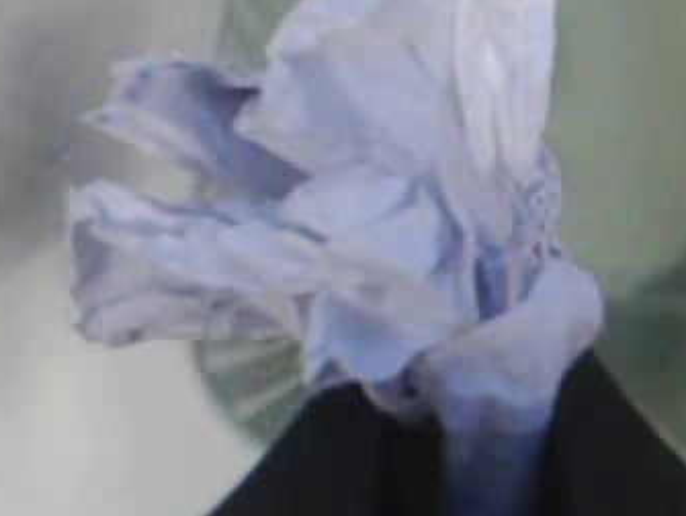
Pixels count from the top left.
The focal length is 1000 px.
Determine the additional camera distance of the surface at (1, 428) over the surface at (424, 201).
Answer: by 9.0 inches
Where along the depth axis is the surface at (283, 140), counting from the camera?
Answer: I'd estimate 3.7 inches.
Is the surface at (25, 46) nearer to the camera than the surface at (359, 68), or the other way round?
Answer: The surface at (359, 68) sits closer.
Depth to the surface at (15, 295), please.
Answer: About 12.6 inches.
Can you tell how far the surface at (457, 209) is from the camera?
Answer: Approximately 3.4 inches.
